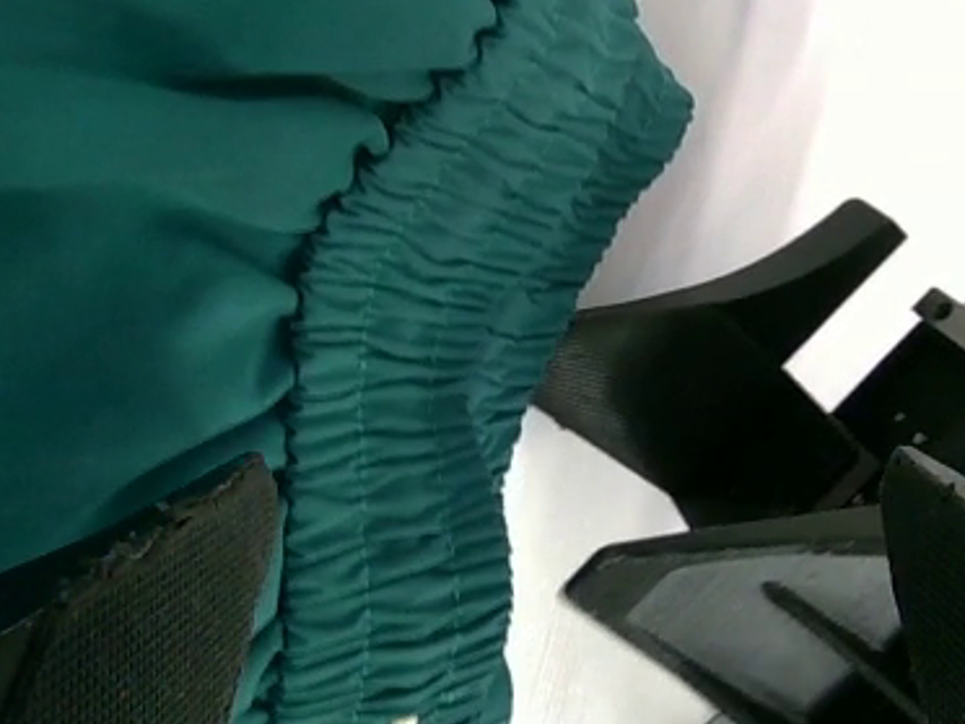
Input: Does aligning the hand with the teal cloth at column 60, row 107 involve moving right? Yes or no?
Output: No.
Input: What advance is still needed to bring the fingertips level with the teal cloth at column 60, row 107?
Output: 0.010 metres from the fingertips.
